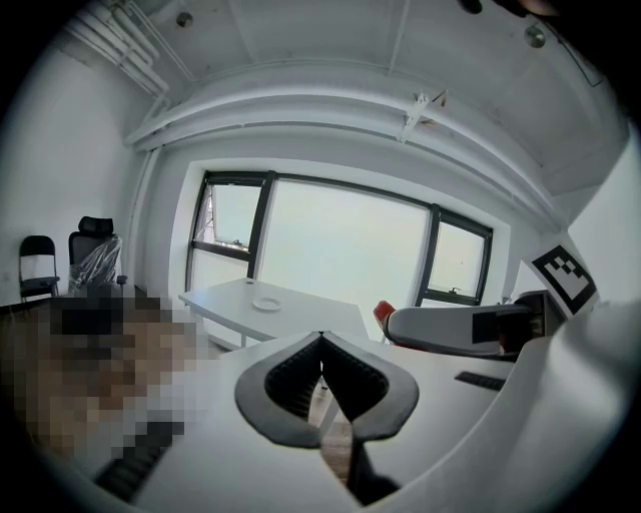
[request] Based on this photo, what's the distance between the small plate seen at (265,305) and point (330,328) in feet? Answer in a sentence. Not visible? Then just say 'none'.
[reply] The estimated distance from point (330,328) to the small plate seen at (265,305) is 1.1 feet.
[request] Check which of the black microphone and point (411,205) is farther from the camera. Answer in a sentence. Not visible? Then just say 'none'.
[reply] none
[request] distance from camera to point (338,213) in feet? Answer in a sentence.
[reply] Relative to the camera, point (338,213) sits at a depth of 4.5 feet.
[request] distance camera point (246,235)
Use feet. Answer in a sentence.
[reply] Relative to the camera, point (246,235) sits at a depth of 5.4 feet.
